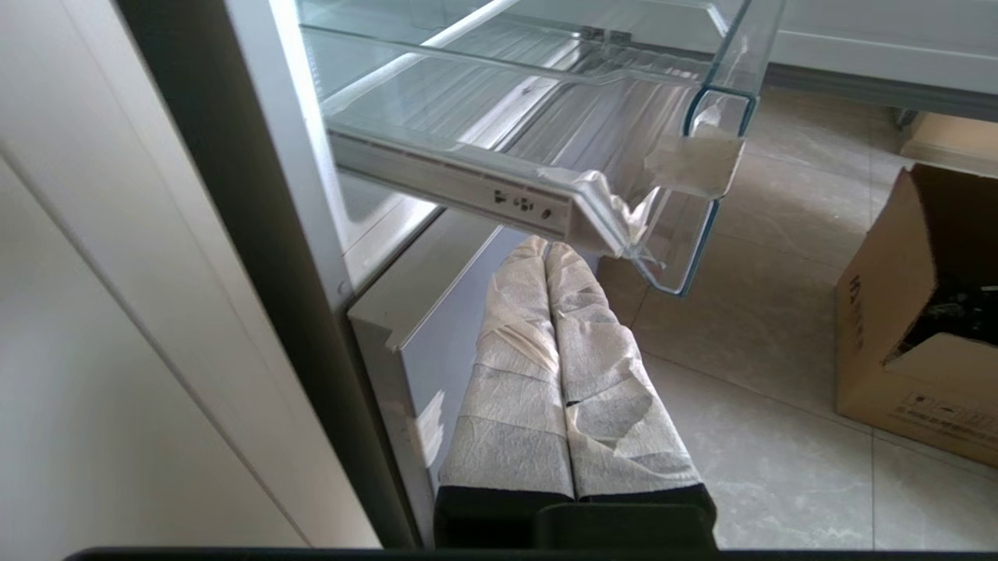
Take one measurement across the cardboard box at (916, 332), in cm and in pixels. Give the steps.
True span ~ 63.8 cm
Edges: (916, 165), (916, 439)
Span in the image = 439 - 165 = 274 px
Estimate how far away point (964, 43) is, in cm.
54.2
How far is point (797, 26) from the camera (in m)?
0.58
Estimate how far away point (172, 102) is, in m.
0.25
